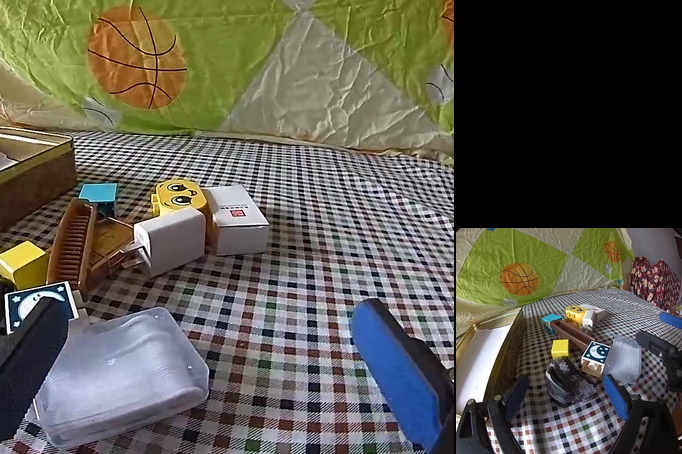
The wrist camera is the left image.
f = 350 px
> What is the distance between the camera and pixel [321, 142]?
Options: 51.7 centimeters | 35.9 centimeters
51.7 centimeters
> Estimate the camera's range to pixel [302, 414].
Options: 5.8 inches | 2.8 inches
5.8 inches
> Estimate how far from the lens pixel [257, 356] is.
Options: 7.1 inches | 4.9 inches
7.1 inches
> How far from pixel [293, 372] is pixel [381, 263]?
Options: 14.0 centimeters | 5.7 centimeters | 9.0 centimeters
14.0 centimeters
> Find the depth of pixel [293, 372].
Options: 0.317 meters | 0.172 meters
0.172 meters
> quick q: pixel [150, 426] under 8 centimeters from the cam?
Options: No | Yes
No
